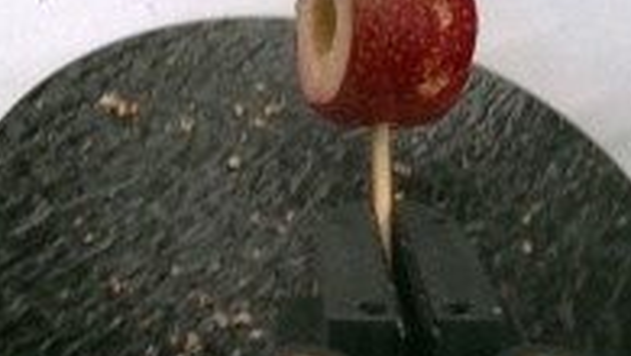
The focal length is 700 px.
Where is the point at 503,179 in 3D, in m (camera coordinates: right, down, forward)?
(0.065, 0.001, 0.246)

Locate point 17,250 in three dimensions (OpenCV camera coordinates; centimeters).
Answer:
(-7.6, 1.9, 17.7)

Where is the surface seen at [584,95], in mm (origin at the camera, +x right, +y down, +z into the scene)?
(124, -38, 328)

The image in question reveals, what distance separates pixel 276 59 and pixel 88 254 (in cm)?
11.6

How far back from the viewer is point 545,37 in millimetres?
364

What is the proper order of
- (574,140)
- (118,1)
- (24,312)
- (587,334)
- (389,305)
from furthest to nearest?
(118,1) → (574,140) → (587,334) → (24,312) → (389,305)

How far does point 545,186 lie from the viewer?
0.244 meters

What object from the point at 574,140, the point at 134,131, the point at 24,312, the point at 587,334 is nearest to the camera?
the point at 24,312

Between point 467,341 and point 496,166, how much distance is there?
183mm

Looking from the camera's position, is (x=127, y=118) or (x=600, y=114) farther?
(x=600, y=114)

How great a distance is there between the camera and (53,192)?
198 mm

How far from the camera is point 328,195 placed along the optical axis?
0.231 metres

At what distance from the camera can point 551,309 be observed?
205mm

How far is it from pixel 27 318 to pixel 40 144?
6.5 centimetres

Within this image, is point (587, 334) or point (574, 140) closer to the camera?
point (587, 334)

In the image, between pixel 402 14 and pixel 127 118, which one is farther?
pixel 127 118

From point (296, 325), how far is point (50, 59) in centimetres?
22.1

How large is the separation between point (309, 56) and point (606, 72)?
0.285 m

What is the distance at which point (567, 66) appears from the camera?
345 mm

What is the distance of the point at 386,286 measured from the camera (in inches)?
3.28

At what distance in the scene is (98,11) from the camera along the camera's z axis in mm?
307

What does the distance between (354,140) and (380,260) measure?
0.542 ft

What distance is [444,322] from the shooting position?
0.246 feet
